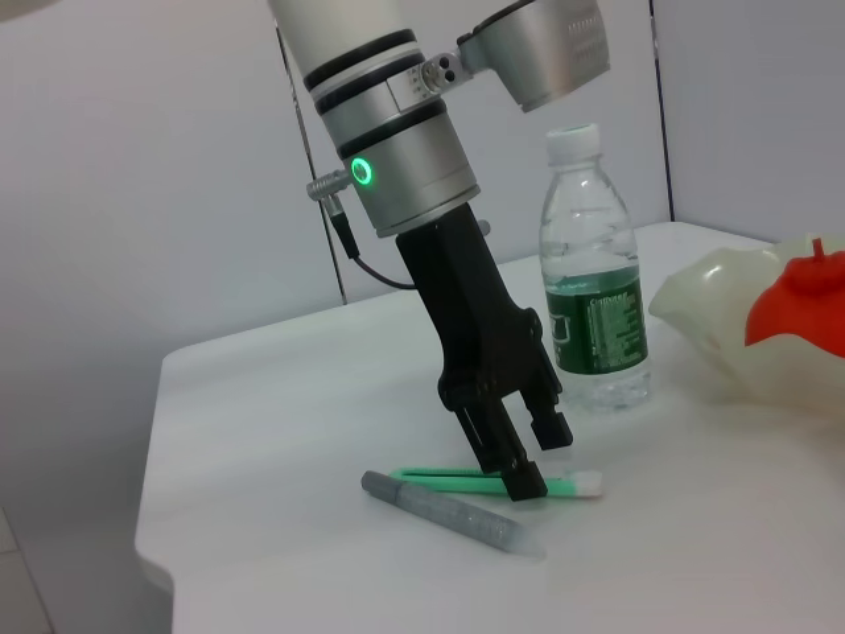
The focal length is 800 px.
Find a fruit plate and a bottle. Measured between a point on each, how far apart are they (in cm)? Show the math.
Fruit plate: pixel (705, 300), depth ≈ 56.9 cm
Bottle: pixel (588, 243), depth ≈ 48.0 cm
Difference in the image plane ≈ 10.5 cm
Depth difference = 56.9 − 48.0 = 8.9 cm
Straight-line distance = √(difference in the image plane² + depth difference²) = √(10.5² + 8.9²) = 13.8 cm
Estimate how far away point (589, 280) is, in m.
0.484
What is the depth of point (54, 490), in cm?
85.4
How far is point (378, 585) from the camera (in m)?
0.387
